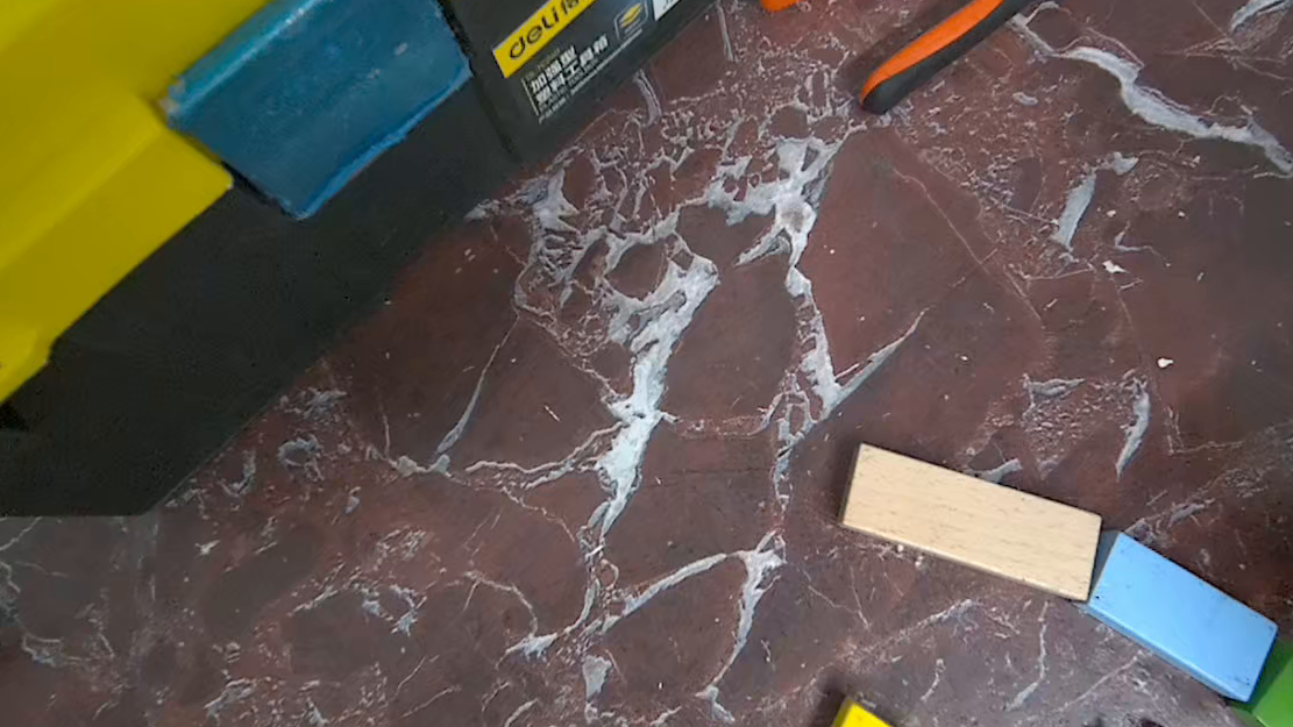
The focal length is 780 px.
[INFO] the yellow toolbox near (x=7, y=150) camera distance: 16.1 centimeters
[INFO] the light-blue block near (x=1156, y=601) width, estimated: 2.9 centimeters
[INFO] the light-blue block near (x=1156, y=601) → the yellow toolbox near (x=7, y=150) length: 35.1 centimeters
